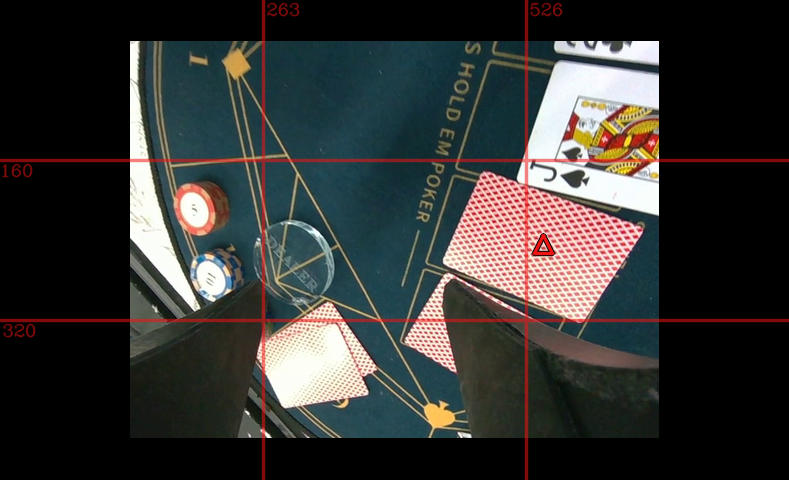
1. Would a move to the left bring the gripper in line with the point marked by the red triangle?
Nope.
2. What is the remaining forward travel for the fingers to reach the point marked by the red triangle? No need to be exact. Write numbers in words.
Two inches.
